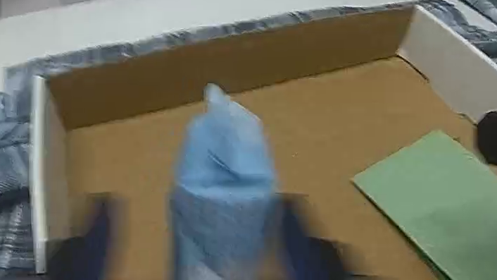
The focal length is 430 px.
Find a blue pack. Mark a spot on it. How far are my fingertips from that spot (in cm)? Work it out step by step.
Where the fingertips would meet: pixel (195, 205), depth ≈ 13.1 cm
Blue pack: pixel (221, 238), depth ≈ 10.1 cm
Ahead = object depth - fingertip depth = 10.1 - 13.1 = -3.0 cm
Right of the fingertips ≈ 0.6 cm
Down from the fingertips ≈ 0.1 cm
Straight-line distance = √(ahead² + right² + down²) = √((-3.0)² + 0.6² + 0.1²) = 3.1 cm
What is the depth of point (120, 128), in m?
0.235
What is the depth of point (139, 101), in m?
0.237
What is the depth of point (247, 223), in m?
0.101
